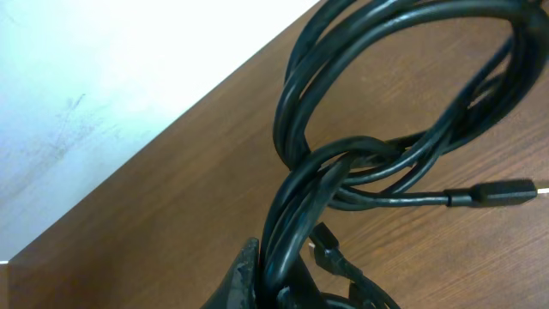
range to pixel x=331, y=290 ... 37.6 cm
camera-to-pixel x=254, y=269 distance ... 7.2 cm
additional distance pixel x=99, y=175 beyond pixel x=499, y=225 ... 28.7 cm
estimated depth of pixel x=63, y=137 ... 49.7 cm
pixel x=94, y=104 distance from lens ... 47.6 cm
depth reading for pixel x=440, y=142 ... 11.2 cm
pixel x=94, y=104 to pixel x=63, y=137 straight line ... 9.2 cm
